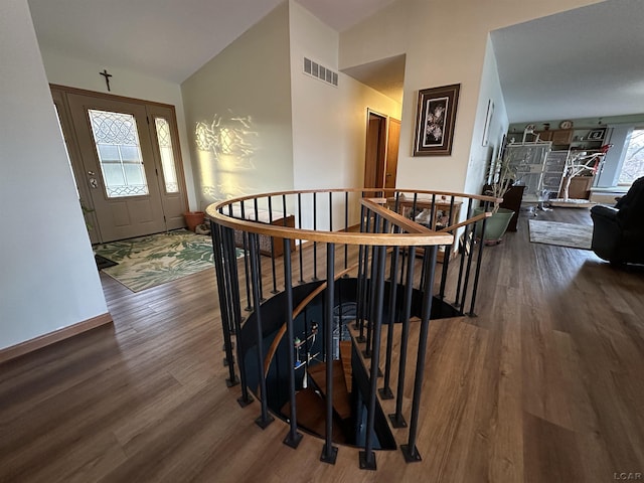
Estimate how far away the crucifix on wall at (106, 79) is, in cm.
375.2
